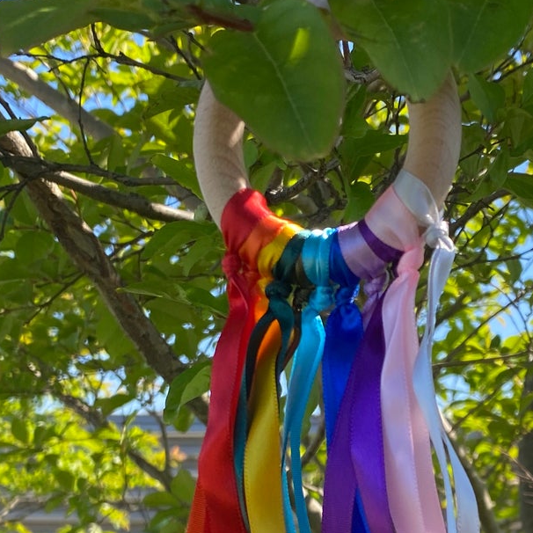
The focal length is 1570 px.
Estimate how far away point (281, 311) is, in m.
0.604
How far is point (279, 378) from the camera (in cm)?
60.5
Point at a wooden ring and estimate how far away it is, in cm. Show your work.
Location: (418, 154)
Endpoints: (193, 151), (458, 154)
Apparent span = sqrt((458 - 193)^2 + (154 - 151)^2) = 265 px
True span ≈ 9.5 cm
Distance = focal length * true span / apparent span = 1570 * 9.5 / 265 = 56.3 cm
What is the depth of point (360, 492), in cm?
59.1
